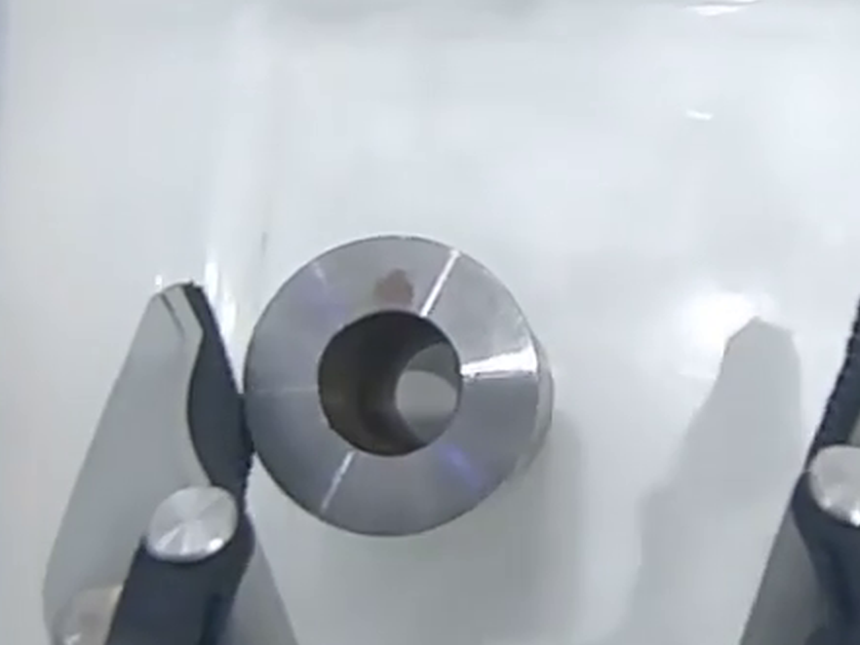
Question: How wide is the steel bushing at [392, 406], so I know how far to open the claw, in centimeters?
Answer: 3.6 centimeters.

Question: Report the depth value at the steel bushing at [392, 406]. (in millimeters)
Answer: 123 millimeters.

